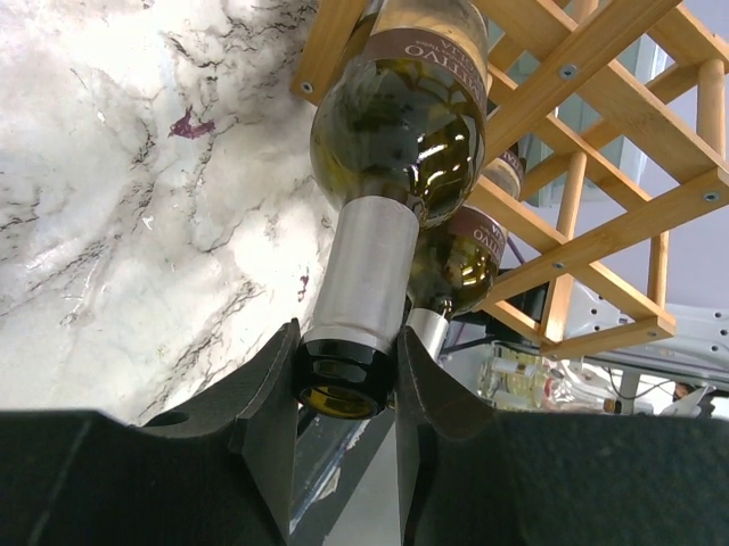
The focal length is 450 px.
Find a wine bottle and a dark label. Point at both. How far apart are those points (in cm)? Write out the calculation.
Wine bottle: pixel (399, 127), depth ≈ 15.7 cm
Dark label: pixel (416, 44), depth ≈ 17.2 cm
Gap in the image plane ≈ 3.8 cm
Depth gap = 17.2 - 15.7 = 1.5 cm
Total distance = sqrt(gap in the image plane^2 + depth gap^2) = sqrt(3.8^2 + 1.5^2) = 4.1 cm
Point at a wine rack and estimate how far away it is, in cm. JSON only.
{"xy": [575, 50], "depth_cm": 19.2}
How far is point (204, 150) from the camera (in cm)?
22.2
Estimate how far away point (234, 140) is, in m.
0.238
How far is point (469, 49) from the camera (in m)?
0.183
